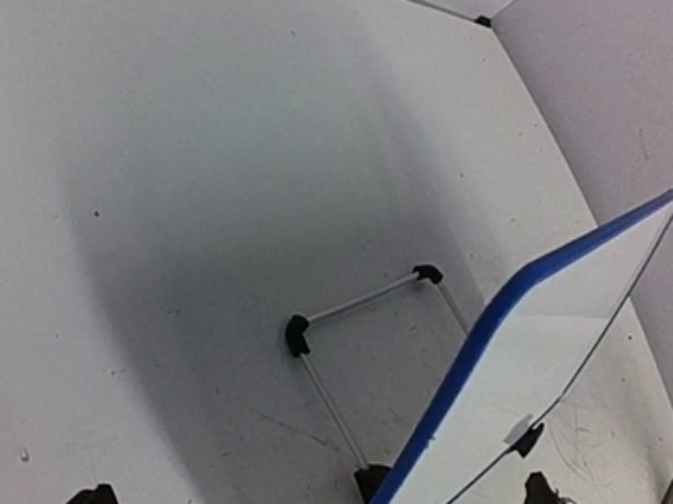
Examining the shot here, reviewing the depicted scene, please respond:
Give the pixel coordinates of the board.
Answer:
(538, 341)

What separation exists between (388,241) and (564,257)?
271 mm

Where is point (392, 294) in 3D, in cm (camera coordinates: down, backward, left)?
(3.1, -42.1, -4.1)

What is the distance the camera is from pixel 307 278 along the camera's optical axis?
37.3cm

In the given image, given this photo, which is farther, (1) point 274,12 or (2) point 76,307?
(1) point 274,12

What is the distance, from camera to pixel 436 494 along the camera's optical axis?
0.268 m

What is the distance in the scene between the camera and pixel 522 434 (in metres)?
0.401

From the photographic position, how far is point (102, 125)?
317mm

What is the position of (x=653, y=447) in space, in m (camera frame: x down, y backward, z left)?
(0.249, -0.623, -0.399)

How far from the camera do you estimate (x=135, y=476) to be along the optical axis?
250mm

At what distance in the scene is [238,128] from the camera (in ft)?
1.276

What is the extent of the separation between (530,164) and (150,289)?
536mm

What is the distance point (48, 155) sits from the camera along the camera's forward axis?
0.286 meters

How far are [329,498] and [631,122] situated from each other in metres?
0.692

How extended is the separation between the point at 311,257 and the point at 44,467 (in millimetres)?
217

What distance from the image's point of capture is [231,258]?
0.341 meters

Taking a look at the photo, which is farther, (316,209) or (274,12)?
(274,12)

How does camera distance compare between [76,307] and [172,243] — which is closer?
[76,307]
